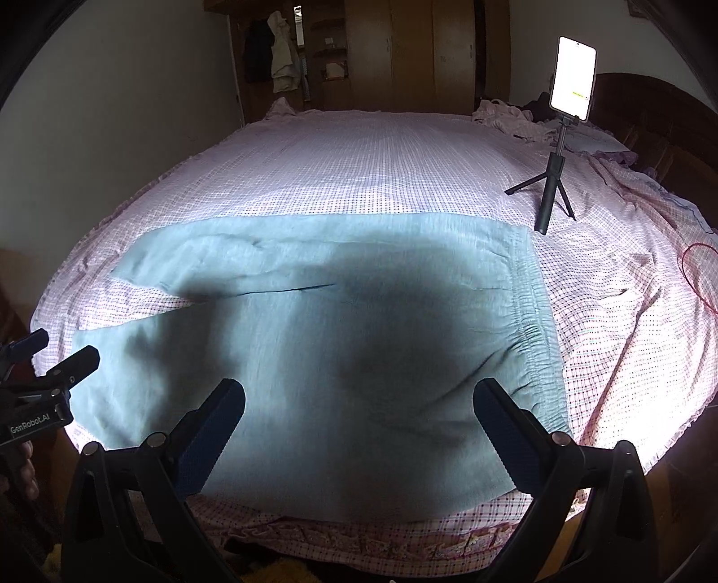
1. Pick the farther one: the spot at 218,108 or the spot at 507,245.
spot at 218,108
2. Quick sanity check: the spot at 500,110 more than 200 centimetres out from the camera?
no
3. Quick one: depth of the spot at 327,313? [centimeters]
25
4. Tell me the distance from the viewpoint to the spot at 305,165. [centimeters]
56
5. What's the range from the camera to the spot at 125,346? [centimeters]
25
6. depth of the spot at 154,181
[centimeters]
65
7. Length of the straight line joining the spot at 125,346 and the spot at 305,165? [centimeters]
50
